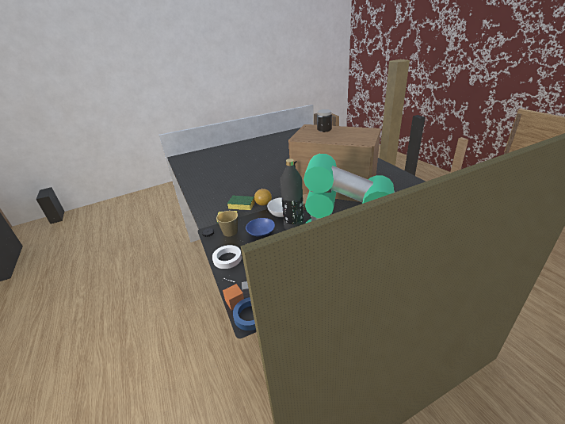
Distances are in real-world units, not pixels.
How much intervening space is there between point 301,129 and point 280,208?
0.428 metres

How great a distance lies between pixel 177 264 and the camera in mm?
2332

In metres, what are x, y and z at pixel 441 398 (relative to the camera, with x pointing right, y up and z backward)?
(0.732, -0.854, -1.419)

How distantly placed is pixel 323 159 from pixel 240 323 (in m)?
0.624

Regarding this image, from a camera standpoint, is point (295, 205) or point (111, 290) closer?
point (295, 205)

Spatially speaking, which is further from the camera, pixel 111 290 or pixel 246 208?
pixel 111 290

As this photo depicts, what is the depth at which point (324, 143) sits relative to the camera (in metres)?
1.391

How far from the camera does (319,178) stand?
110.8cm

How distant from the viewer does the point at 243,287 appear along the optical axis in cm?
102.2

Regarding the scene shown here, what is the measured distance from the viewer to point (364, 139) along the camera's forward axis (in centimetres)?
140.6

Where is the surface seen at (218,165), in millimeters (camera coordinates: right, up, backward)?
(-404, 296, -1968)

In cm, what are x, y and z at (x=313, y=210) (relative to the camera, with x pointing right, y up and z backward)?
(11.9, 0.7, -118.9)

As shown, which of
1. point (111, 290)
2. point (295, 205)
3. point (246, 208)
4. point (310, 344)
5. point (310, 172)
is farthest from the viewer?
point (111, 290)

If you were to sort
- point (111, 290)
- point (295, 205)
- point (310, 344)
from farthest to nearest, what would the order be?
point (111, 290), point (295, 205), point (310, 344)

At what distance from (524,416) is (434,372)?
0.528 m

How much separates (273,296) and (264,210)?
918mm

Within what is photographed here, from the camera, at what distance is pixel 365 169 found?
1.382 meters

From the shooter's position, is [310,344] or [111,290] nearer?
[310,344]

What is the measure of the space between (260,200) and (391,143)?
5.126ft

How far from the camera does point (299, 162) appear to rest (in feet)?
4.875

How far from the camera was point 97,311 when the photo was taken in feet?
6.588

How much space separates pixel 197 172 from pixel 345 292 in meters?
1.443

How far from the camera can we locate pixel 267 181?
173.9 cm
